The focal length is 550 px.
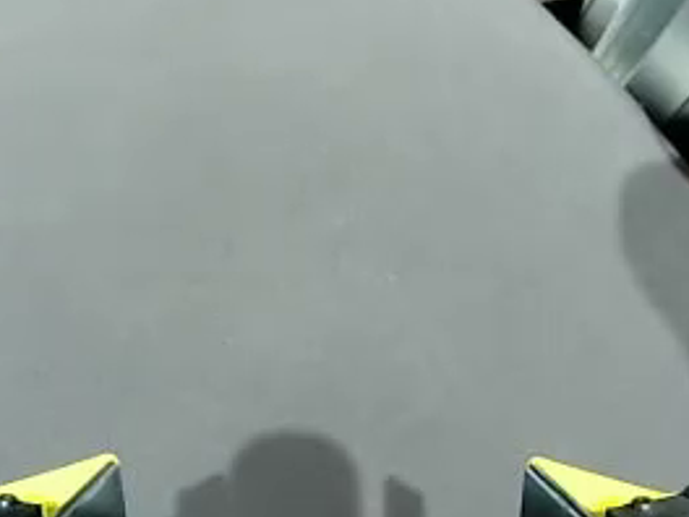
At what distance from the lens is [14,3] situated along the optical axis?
0.40 meters

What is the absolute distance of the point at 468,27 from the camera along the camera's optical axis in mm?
462

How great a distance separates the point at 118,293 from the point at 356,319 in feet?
0.46

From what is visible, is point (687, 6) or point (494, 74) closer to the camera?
point (494, 74)

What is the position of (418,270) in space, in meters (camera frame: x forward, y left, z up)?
(0.343, -0.046, -0.007)

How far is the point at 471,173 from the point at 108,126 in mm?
258

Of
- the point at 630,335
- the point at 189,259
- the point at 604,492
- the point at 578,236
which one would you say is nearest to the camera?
the point at 604,492

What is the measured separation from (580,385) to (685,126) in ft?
2.21

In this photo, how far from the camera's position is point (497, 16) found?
0.48 meters

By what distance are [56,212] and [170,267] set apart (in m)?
0.09

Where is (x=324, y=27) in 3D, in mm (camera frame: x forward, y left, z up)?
(429, 17, 191)

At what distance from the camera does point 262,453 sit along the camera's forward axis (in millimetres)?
279

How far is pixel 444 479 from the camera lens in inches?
11.32

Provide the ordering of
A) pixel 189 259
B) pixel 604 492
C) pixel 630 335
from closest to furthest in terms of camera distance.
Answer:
1. pixel 604 492
2. pixel 189 259
3. pixel 630 335

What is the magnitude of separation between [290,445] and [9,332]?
17.8cm

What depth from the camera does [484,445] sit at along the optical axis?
0.983 feet

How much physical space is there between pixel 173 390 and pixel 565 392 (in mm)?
235

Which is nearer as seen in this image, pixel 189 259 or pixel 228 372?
pixel 228 372

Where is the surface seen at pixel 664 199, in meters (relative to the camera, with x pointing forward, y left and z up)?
(0.412, -0.271, 0.051)

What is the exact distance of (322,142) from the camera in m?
0.38

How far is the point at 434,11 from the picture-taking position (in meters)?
0.46

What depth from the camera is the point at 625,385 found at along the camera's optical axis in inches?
13.02
